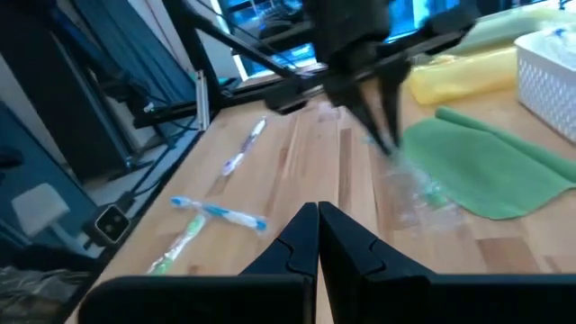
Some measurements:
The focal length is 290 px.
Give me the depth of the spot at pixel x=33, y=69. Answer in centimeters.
From where the picture was taken, the spot at pixel x=33, y=69 is about 216.0 cm away.
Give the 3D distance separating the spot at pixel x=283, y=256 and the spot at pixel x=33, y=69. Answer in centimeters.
The estimated distance from the spot at pixel x=33, y=69 to the spot at pixel x=283, y=256 is 294.5 cm.
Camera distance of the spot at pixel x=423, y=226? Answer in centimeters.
The picture puts the spot at pixel x=423, y=226 at a depth of 29.7 cm.
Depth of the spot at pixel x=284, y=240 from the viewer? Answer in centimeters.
The spot at pixel x=284, y=240 is at a depth of 7.3 cm.
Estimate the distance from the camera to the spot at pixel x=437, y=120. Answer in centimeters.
From the viewpoint of this photo, the spot at pixel x=437, y=120 is 42.4 cm away.
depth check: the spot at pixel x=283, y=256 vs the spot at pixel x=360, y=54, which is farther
Between the spot at pixel x=283, y=256 and the spot at pixel x=360, y=54, the greater distance from the camera belongs to the spot at pixel x=360, y=54.
